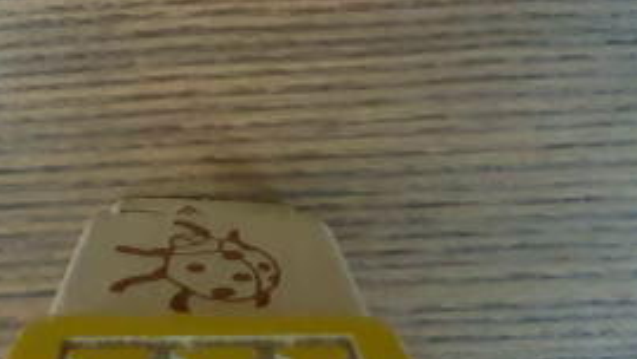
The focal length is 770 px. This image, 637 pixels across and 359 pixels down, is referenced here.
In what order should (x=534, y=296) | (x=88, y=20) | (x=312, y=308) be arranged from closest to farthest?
(x=312, y=308)
(x=88, y=20)
(x=534, y=296)

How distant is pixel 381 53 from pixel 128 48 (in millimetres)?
40

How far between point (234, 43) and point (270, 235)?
3.1 cm

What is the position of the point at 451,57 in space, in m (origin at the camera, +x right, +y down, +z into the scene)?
(0.021, -0.019, 0.125)

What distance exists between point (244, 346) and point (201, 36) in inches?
2.20

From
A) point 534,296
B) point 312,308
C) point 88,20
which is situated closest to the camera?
point 312,308

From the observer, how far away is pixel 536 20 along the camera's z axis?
0.126 m

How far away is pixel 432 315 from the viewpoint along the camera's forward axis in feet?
0.450

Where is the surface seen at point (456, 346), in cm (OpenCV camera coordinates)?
(2.3, 2.9, 14.0)

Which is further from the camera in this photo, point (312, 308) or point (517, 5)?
point (517, 5)

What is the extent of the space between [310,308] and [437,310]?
0.174 ft

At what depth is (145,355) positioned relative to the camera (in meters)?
0.075

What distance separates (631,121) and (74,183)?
91mm

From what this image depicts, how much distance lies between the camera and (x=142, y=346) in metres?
0.076

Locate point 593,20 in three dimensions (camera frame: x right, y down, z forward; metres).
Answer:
(0.043, -0.025, 0.127)

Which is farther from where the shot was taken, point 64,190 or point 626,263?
point 626,263

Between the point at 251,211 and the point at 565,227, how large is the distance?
0.180 ft

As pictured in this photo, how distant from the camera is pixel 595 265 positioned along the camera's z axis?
0.459 feet

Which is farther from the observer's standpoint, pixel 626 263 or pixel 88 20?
pixel 626 263

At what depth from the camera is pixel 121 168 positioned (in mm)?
120

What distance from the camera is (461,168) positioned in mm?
130

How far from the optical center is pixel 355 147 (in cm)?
12.6

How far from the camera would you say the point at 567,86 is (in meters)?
0.130
